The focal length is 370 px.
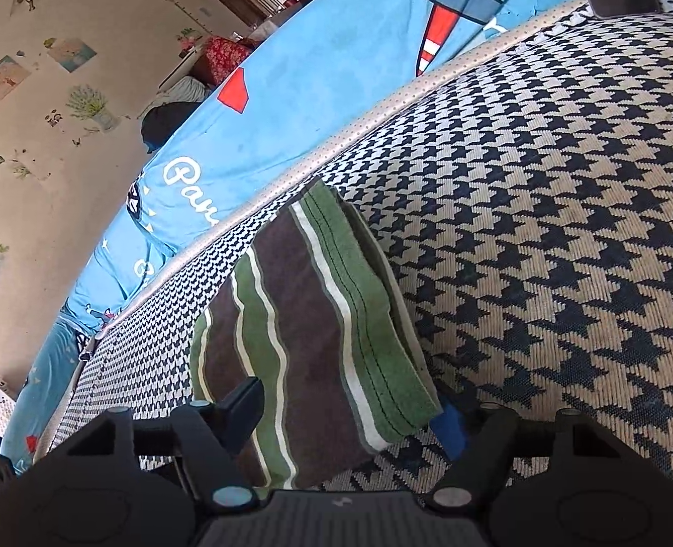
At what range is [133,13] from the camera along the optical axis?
7.508 ft

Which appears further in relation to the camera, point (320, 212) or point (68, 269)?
point (68, 269)

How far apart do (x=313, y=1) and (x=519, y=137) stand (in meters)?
0.33

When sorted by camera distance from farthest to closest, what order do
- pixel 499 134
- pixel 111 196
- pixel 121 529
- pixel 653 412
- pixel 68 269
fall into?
pixel 111 196 → pixel 68 269 → pixel 499 134 → pixel 653 412 → pixel 121 529

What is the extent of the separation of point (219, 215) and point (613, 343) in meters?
0.59

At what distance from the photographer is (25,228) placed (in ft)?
5.14

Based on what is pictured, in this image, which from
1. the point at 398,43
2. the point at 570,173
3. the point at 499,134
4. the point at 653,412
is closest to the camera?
the point at 653,412

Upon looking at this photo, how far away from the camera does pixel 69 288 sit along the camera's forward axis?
1.71 meters

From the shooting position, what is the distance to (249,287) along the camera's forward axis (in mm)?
260

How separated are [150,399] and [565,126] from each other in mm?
525

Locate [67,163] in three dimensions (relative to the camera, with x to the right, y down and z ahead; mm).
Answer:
(-1668, -716, 1813)

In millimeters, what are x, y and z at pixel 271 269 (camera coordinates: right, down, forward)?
(-43, -3, 248)

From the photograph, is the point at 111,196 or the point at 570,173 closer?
the point at 570,173

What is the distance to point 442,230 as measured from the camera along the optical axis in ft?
0.71

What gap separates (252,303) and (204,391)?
7.3 cm

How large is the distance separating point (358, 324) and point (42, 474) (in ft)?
0.45

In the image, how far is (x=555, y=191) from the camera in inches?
6.63

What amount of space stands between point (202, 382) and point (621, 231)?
27.1 centimetres

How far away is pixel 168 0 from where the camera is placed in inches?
101.91

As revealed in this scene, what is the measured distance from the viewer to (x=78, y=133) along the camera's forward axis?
1885mm

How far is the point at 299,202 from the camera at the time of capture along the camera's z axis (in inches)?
10.29

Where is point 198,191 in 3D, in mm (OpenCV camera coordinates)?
(-228, -138, 584)

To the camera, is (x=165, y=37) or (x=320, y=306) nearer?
(x=320, y=306)
